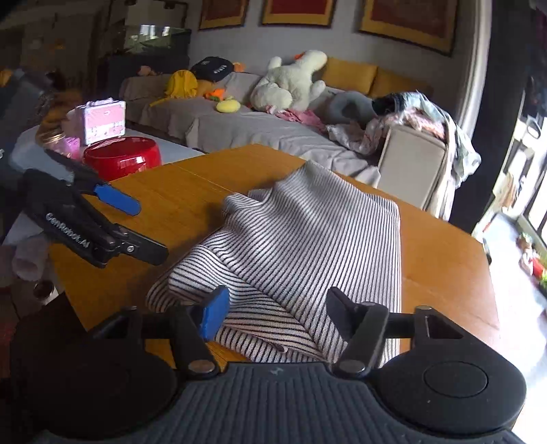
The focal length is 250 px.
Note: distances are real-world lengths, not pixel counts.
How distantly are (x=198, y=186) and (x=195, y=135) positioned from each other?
122.4cm

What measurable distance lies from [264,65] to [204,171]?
1951 mm

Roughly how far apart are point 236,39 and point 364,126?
5.288ft

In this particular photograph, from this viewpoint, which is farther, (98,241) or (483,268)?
(483,268)

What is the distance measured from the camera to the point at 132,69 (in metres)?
1.820

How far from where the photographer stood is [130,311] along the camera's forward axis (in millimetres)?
82

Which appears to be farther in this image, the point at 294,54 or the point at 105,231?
the point at 294,54

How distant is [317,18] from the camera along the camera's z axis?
4.750 ft

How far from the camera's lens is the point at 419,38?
1122 mm

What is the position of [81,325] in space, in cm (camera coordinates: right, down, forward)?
(-16.1, 7.7, 15.5)

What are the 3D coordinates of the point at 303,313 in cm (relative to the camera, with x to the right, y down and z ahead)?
(1.8, 5.6, 17.1)

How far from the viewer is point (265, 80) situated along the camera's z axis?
162.2cm

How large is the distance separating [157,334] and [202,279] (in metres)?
0.092

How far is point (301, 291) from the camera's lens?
0.189 m

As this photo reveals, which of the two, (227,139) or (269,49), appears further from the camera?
(269,49)

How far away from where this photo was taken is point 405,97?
78.2 centimetres

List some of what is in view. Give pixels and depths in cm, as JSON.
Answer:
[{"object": "pink case", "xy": [102, 119], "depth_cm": 78.8}, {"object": "red bowl", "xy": [123, 157], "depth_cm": 53.7}, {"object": "grey sofa", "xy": [239, 126], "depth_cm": 125.5}]

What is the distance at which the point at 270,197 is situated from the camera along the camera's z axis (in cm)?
30.9
